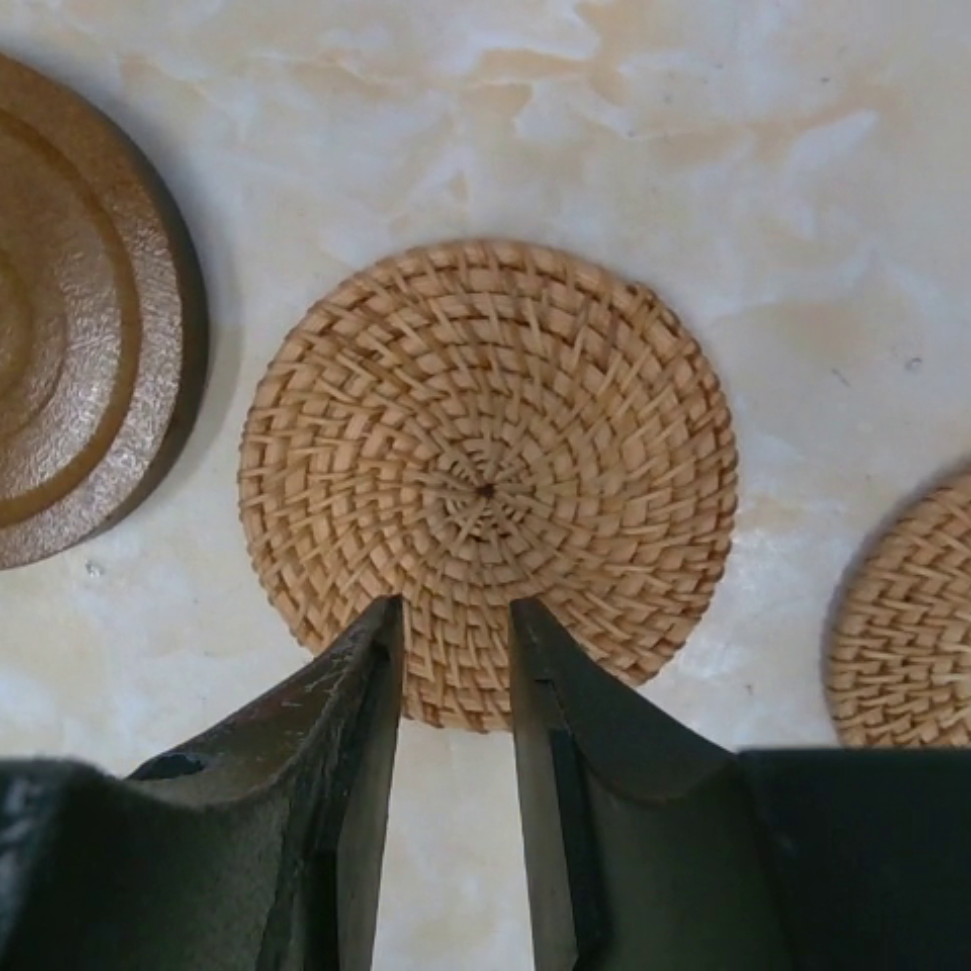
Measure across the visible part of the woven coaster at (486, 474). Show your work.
Physical size ≈ 10.7 cm
Edges: (252, 559), (725, 398)
Size in the image = √((725 − 252)² + (559 − 398)²) = 500 px
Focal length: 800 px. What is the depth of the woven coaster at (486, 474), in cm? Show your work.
Distance from the camera = focal length × physical size / size in the image = 800 × 10.7 / 500 = 17.1 cm
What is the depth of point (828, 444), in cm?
16.6
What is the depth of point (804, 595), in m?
0.17
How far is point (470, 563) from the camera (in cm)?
17.3
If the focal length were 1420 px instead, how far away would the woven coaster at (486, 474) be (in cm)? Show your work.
Distance from the camera = focal length × physical size / size in the image = 1420 × 10.7 / 500 = 30.4 cm
